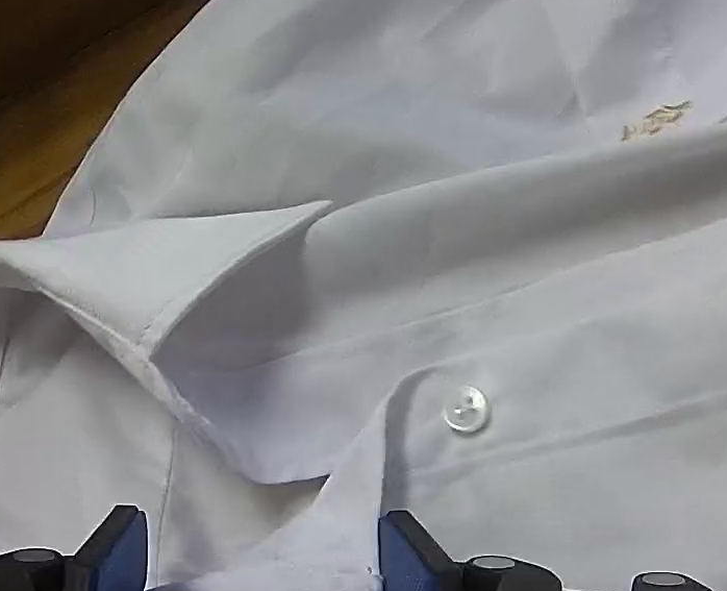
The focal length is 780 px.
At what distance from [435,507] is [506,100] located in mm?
105

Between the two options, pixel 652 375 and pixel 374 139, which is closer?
pixel 652 375

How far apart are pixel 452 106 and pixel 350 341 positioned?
2.68 inches

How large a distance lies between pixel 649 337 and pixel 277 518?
0.289ft

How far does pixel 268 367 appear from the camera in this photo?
18.1 cm

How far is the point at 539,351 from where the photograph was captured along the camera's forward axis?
6.32 inches

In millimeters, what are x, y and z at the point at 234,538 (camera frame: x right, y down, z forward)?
(-28, 54, 168)

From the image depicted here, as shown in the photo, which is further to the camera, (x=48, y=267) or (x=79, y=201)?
(x=79, y=201)

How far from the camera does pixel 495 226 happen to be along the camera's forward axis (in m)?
0.173

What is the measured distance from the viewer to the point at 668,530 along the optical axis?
0.131 meters

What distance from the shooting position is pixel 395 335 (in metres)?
0.177

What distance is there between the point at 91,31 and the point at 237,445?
24.2cm

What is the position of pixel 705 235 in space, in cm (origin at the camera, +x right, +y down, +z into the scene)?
(7.4, -1.3, 15.7)

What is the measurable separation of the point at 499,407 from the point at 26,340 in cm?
15.1

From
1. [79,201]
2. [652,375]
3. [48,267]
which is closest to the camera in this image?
[652,375]

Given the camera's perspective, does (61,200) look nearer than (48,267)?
No

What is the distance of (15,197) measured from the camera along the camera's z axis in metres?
0.292

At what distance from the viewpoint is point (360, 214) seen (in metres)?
0.182

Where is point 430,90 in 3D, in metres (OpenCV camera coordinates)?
(0.019, -0.054, 0.204)

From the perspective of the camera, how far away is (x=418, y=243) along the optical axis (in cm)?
17.8

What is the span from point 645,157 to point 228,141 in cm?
10.6

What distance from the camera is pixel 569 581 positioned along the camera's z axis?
13.4 cm

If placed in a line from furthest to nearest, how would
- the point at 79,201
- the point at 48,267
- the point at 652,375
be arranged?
the point at 79,201 > the point at 48,267 > the point at 652,375
